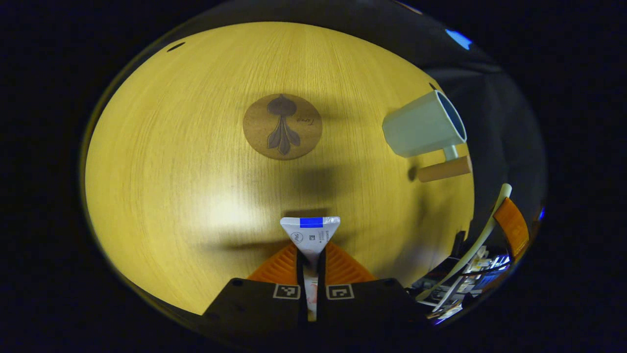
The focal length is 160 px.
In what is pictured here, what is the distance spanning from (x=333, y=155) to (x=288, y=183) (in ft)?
0.203

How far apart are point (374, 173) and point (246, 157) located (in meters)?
0.154

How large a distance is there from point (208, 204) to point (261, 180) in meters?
0.060

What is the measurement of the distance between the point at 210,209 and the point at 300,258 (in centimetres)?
9.7

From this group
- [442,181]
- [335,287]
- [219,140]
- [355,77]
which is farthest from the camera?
[442,181]

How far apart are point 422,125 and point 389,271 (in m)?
0.246

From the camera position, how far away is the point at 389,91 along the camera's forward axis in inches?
9.08

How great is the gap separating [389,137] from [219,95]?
0.234 meters

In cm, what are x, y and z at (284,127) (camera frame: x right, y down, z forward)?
(-3.2, -6.3, 15.7)

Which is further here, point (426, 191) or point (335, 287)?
point (426, 191)

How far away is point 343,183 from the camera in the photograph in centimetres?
17.5

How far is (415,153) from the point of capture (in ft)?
0.613

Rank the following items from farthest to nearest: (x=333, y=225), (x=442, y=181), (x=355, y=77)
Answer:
1. (x=442, y=181)
2. (x=355, y=77)
3. (x=333, y=225)

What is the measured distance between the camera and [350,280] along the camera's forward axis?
7.9 cm

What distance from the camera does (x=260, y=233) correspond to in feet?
0.453

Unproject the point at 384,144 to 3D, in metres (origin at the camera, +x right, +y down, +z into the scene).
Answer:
(0.100, -0.057, 0.205)

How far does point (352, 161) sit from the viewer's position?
182 mm

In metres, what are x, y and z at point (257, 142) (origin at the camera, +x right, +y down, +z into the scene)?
(-0.058, -0.043, 0.147)

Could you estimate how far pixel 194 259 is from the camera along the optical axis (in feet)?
0.356

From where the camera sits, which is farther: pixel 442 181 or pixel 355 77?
pixel 442 181

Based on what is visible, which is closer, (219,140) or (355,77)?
(219,140)

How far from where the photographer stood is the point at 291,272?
90 millimetres

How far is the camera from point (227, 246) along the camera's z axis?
0.411ft
